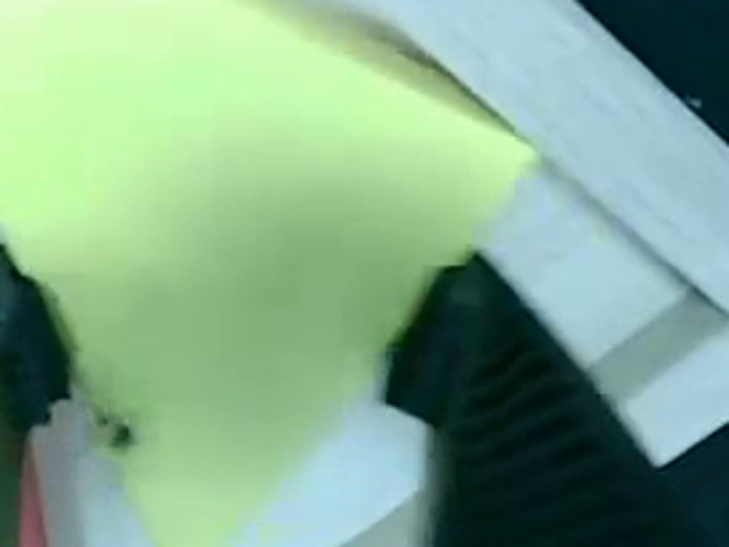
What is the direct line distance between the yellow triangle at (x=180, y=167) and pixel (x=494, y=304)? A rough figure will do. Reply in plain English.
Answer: Roughly 3 cm.
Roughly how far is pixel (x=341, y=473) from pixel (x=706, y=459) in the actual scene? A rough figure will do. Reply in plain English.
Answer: Around 4 cm.
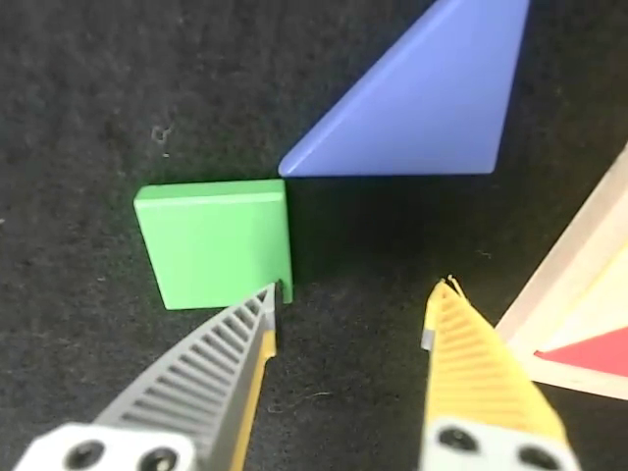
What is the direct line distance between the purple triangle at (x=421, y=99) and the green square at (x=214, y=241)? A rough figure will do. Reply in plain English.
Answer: Roughly 6 cm.
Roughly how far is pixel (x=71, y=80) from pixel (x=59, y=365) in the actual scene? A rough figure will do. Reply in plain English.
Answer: Around 10 cm.
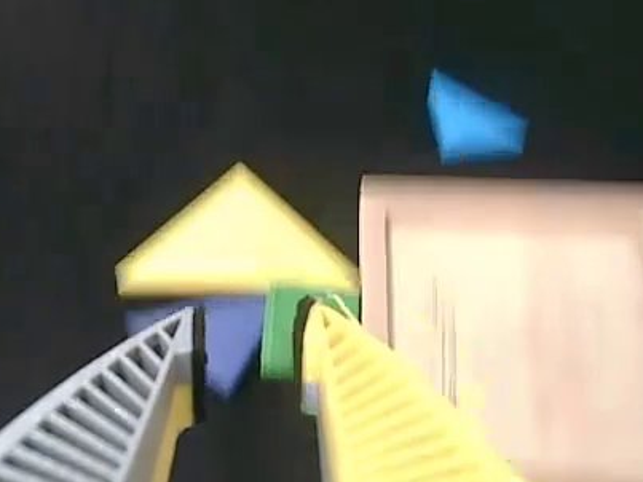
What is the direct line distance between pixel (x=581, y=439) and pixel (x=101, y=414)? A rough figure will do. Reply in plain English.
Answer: Roughly 22 cm.
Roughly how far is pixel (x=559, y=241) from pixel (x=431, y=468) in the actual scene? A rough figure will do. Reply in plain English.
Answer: Around 21 cm.
